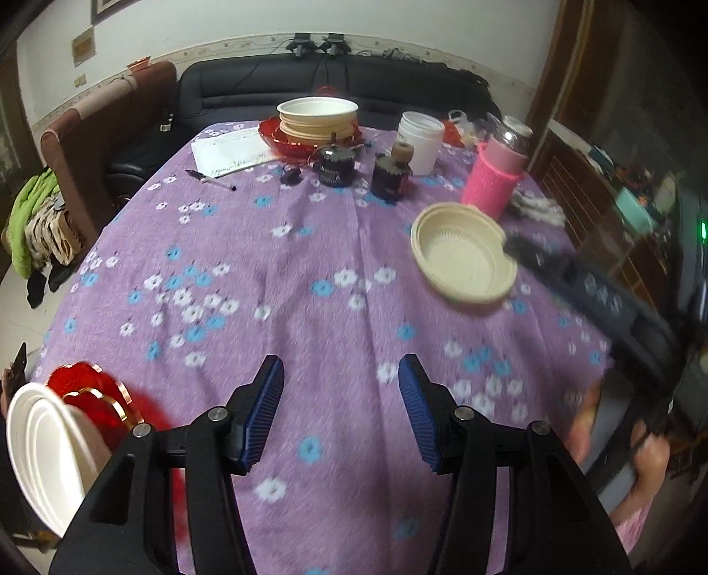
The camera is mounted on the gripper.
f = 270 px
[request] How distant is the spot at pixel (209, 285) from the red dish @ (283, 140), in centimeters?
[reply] 31.5 cm or so.
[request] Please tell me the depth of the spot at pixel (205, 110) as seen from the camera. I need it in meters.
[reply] Maybe 1.130 m.
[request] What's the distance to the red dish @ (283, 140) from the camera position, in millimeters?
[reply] Depth: 447 mm.
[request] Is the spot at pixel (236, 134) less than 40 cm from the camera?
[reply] no
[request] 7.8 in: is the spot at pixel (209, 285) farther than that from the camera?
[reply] yes
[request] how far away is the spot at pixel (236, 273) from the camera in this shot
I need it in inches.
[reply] 12.2 in, roughly.
